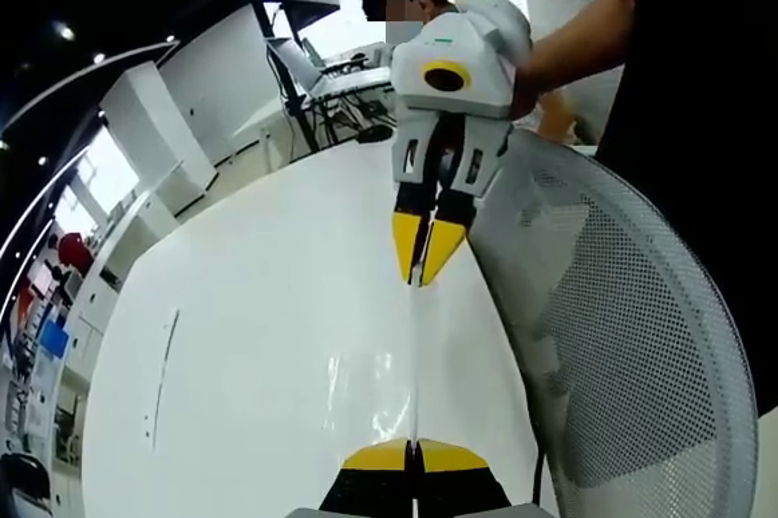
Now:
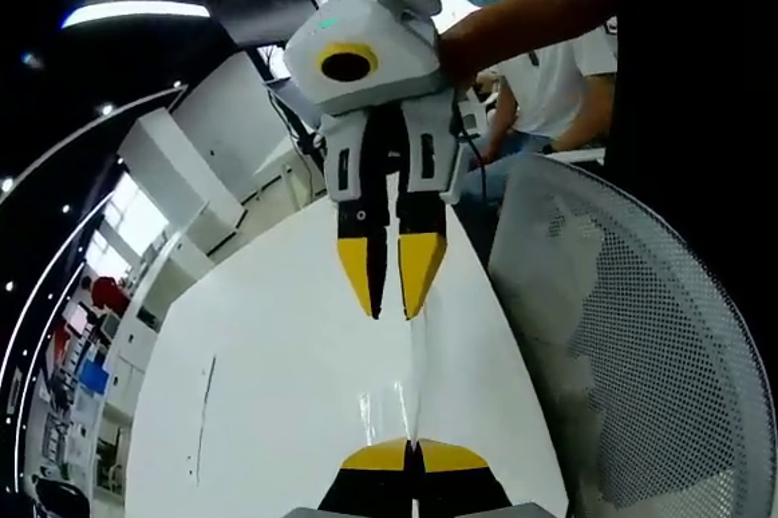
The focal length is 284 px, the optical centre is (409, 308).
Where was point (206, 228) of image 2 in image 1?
[177, 188]
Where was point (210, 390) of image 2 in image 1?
[170, 350]
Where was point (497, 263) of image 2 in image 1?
[481, 233]
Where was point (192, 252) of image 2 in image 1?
[159, 211]
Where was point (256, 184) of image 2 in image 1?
[231, 147]
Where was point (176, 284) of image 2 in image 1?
[140, 242]
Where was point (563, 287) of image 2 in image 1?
[547, 266]
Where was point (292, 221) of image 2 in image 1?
[266, 185]
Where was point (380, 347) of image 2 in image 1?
[354, 316]
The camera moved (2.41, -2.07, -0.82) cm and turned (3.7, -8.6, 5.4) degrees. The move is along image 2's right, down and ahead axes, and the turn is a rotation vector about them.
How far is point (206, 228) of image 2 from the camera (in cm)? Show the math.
Match in image 1: (177, 188)
Lens distortion: too large to triangulate
Estimated depth: about 320.3 cm
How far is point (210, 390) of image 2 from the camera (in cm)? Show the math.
Match in image 1: (170, 350)
Lens distortion: too large to triangulate
Estimated depth: about 47.3 cm
